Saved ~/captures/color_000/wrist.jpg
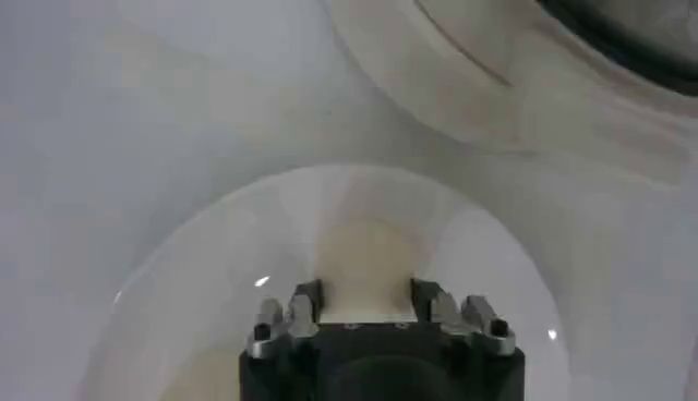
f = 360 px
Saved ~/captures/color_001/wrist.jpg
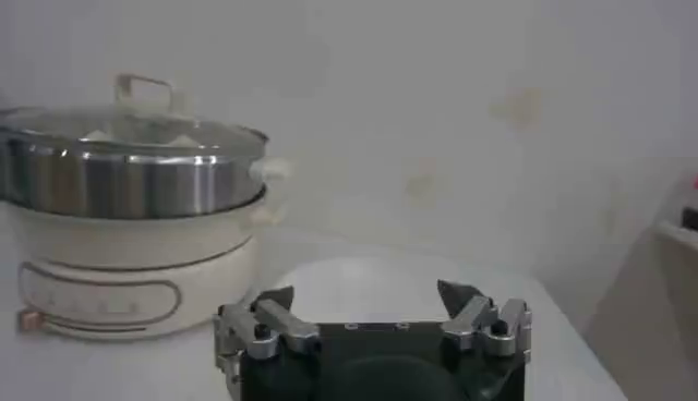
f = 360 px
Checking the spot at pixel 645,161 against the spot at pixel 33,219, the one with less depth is the spot at pixel 33,219.
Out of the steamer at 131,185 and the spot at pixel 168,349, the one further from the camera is the spot at pixel 168,349.
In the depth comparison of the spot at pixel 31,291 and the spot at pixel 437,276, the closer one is the spot at pixel 31,291.
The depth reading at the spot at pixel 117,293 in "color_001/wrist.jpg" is 37 centimetres.
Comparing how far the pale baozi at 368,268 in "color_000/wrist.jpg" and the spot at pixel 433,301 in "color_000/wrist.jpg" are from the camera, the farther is the pale baozi at 368,268 in "color_000/wrist.jpg".
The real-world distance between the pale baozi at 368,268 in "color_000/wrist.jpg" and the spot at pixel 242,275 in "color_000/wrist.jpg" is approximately 8 centimetres.
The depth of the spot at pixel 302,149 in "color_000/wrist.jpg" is 24 centimetres.
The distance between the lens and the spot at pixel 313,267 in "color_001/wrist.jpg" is 56 centimetres.
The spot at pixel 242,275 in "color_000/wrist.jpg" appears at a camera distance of 22 centimetres.
